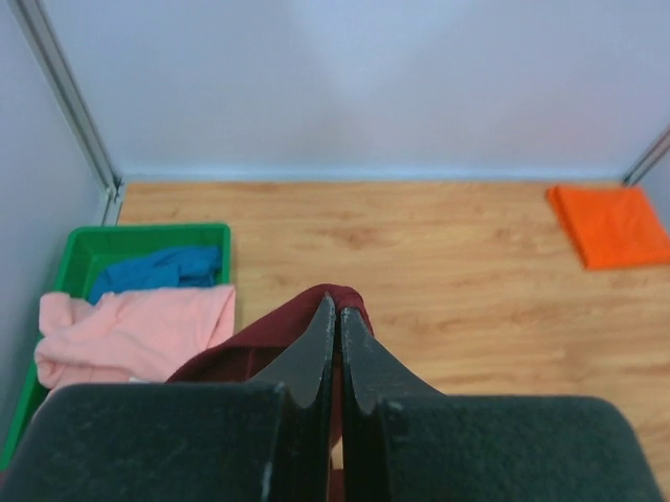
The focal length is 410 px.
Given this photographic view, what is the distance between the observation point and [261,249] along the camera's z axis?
0.737 metres

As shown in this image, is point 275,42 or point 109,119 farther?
point 109,119

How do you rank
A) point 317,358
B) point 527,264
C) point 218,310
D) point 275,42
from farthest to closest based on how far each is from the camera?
1. point 527,264
2. point 275,42
3. point 218,310
4. point 317,358

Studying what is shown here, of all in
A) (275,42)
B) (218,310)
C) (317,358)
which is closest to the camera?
(317,358)

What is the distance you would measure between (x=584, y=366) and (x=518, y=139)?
47.5 cm

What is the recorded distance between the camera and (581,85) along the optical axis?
0.776 meters

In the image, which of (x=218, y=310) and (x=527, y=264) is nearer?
(x=218, y=310)

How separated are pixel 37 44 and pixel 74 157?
0.177 meters

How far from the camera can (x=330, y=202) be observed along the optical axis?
2.701 feet

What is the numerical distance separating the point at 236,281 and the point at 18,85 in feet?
1.328

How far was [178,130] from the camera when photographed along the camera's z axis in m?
0.752

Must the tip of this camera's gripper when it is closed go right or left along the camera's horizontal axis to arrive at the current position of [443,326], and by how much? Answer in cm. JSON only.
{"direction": "right", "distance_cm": 17.2}

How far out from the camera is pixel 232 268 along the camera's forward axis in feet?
2.320

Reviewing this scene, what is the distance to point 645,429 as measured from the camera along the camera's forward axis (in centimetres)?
62.3

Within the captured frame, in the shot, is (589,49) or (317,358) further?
(589,49)

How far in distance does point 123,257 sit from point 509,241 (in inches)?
28.27

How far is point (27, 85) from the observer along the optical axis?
1.861ft

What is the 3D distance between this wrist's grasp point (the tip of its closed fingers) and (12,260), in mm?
567

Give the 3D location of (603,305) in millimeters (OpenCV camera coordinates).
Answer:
(485, 96, 751)

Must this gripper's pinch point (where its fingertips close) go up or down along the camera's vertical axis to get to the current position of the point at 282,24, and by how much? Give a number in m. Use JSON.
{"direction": "up", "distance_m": 0.373}

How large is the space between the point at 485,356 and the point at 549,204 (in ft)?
1.390

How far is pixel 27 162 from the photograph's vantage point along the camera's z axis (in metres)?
0.562

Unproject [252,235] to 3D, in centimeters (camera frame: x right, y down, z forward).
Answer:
(-16.4, -3.3, 75.2)

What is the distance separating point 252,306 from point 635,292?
2.365 feet

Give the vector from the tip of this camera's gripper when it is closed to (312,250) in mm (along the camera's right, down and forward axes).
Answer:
(-53, -27, 599)

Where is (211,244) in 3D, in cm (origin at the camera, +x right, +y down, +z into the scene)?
(-22.2, -1.7, 69.7)

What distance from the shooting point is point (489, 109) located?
0.797 metres
